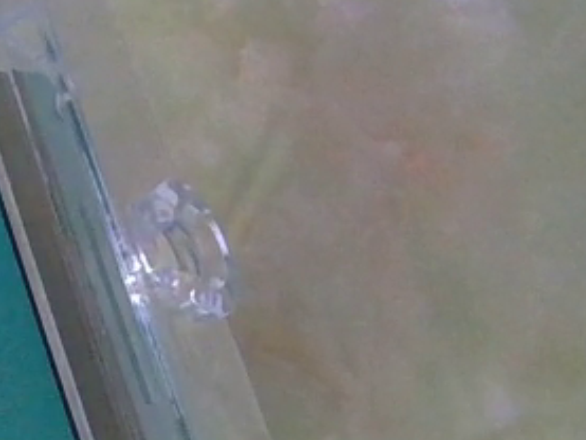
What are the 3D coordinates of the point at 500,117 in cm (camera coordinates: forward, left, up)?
(16.9, -4.1, 2.1)

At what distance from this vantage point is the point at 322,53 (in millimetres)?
182

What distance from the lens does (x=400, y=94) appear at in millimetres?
176

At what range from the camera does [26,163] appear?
0.131m

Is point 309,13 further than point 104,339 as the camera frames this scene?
Yes

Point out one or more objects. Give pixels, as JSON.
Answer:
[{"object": "clear slotted stand", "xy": [159, 254]}]

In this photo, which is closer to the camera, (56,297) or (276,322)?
(56,297)

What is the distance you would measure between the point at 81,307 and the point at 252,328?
2.40 inches

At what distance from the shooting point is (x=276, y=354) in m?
0.184

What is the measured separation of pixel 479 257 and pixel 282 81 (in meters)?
0.057

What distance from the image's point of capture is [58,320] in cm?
12.5

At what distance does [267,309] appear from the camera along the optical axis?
0.184 meters

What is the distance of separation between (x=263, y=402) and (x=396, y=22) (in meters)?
0.087

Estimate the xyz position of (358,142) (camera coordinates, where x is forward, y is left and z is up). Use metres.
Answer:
(0.179, -0.014, 0.017)

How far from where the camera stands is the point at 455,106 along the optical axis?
0.172 metres

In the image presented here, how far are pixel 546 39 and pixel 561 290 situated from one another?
49 mm

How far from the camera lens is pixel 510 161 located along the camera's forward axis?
0.554 feet

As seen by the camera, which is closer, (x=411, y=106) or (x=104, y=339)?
(x=104, y=339)
